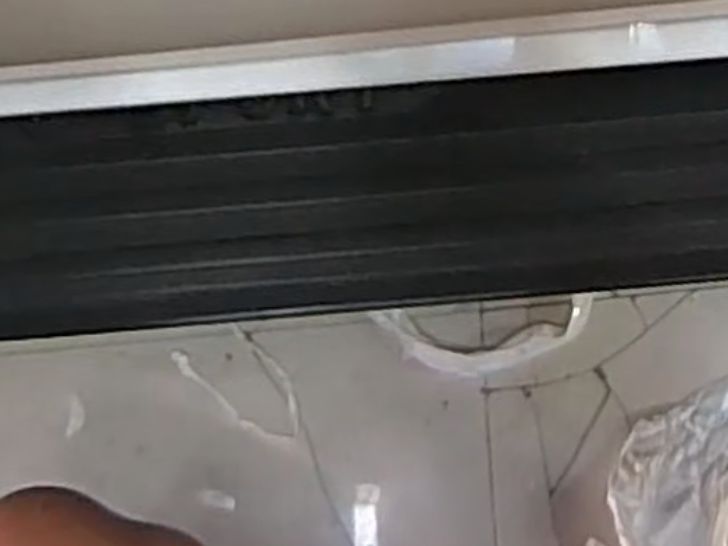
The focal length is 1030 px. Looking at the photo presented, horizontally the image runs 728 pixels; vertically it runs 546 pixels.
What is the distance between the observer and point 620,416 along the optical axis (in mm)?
883

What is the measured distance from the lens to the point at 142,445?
0.966 m

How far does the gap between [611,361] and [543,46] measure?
500 mm

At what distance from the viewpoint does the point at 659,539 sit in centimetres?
82.6

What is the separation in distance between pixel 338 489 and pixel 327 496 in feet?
0.038

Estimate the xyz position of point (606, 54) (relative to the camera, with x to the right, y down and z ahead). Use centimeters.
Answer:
(10.8, -9.7, 45.0)

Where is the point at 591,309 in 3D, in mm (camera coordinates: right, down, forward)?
(203, 32, 900)

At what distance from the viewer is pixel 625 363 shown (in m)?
0.895

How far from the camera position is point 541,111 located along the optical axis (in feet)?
1.814

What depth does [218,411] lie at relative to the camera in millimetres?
965

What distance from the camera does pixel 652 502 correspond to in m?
0.839

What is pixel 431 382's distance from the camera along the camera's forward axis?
3.069 ft

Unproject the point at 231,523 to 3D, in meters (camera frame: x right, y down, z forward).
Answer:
(-0.113, 0.221, 0.935)

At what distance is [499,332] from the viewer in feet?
3.040

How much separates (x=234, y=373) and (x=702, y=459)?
1.409 ft

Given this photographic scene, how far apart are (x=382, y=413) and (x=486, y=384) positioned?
0.099 meters
